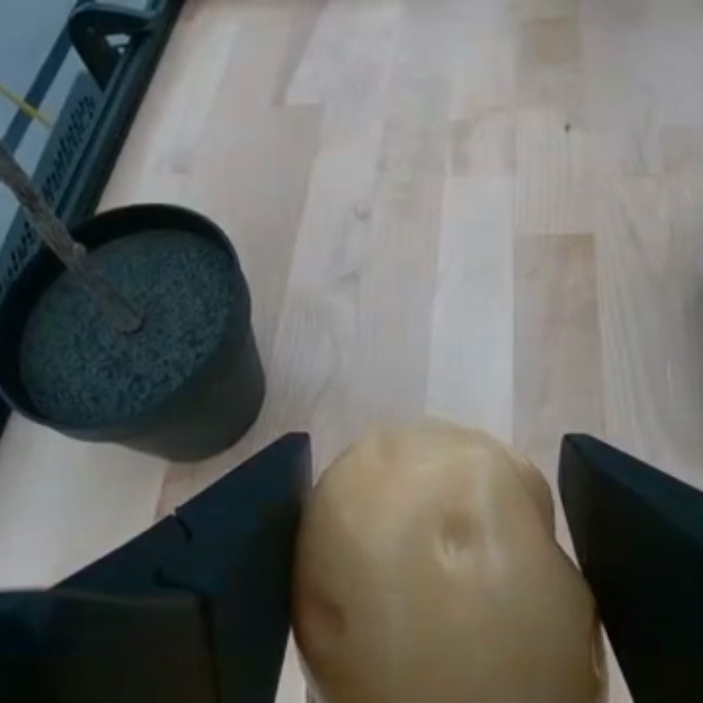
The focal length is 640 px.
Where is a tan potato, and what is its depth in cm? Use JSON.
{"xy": [448, 614], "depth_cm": 7.6}
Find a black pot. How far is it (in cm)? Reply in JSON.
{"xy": [188, 426], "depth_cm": 29.4}
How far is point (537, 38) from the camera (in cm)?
46.6
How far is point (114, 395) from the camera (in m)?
0.275
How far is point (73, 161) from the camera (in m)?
0.462
